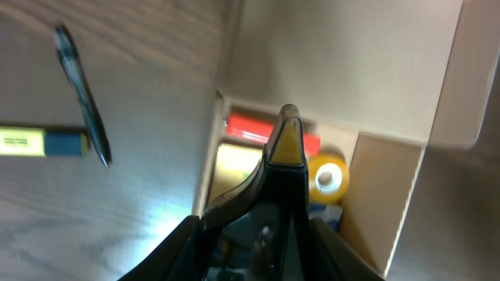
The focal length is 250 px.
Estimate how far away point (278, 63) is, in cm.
19.4
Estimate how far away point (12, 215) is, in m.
0.26
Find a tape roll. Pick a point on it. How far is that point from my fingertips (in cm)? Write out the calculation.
Where the fingertips would meet: at (249, 230), depth ≈ 9.5 cm
Tape roll: at (329, 171), depth ≈ 31.1 cm
Ahead = object depth − fingertip depth = 31.1 − 9.5 = 21.6 cm
Right of the fingertips ≈ 9.6 cm
Down from the fingertips ≈ 0.4 cm
Distance = √(ahead² + right² + down²) = √(21.6² + 9.6² + 0.4²) = 23.6 cm
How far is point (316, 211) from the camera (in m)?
0.31
